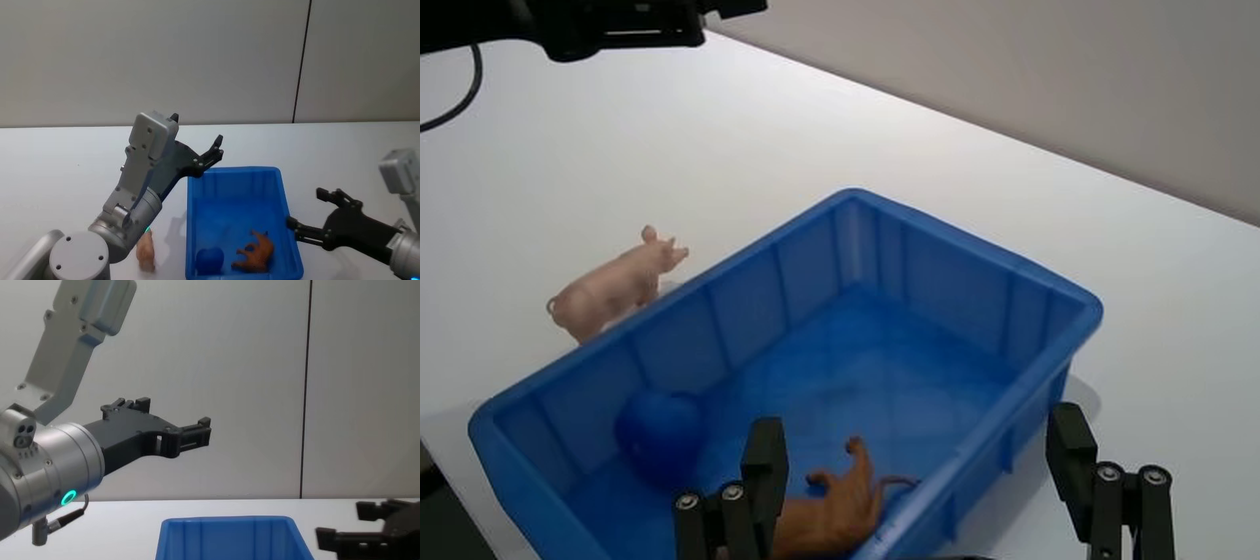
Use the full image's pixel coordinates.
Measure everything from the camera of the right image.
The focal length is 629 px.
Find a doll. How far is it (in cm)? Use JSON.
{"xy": [616, 288], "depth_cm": 37.1}
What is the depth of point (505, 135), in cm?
61.8
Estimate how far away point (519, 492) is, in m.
0.233
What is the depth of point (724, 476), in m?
0.313
